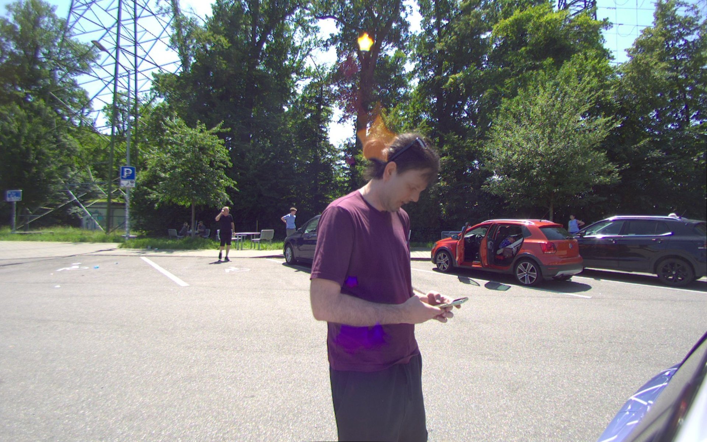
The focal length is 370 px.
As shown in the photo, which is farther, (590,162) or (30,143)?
(30,143)

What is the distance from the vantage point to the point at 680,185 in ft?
67.8

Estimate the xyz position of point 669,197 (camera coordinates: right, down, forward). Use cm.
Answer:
(1747, -99, 1992)

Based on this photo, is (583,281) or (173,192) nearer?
(583,281)

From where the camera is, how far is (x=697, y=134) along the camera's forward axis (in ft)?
72.8

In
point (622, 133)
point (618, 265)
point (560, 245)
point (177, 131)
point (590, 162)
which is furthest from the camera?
point (622, 133)

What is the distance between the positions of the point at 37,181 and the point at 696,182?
143ft

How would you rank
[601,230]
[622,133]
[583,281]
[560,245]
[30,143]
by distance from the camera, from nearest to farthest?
[560,245] < [583,281] < [601,230] < [622,133] < [30,143]

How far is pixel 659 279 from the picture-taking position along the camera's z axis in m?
8.94

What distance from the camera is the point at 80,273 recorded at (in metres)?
9.47

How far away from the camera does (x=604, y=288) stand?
781cm

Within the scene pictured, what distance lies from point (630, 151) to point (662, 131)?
8.23 feet

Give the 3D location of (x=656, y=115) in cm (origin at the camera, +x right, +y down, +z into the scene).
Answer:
(1745, -555, 2073)

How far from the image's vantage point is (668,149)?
20.3 m

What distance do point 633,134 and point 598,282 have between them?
16948 millimetres

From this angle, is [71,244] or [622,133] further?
[622,133]

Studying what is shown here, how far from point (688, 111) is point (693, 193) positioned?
266 inches

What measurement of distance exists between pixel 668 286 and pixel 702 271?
0.86m

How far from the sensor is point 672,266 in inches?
331

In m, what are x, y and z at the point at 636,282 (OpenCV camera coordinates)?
(6.76, 1.48, 8.59)

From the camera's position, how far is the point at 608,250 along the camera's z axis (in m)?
9.40

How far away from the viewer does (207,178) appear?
17967mm

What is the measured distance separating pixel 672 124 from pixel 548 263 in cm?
2323
